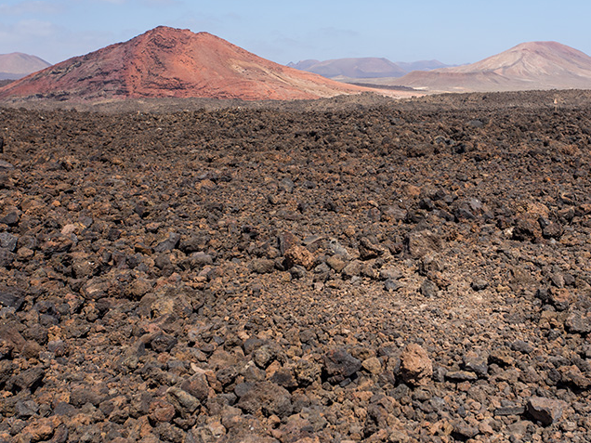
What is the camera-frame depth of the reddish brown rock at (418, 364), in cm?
350.2
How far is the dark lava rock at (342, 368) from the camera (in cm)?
356.1
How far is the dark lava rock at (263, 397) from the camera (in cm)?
331.2
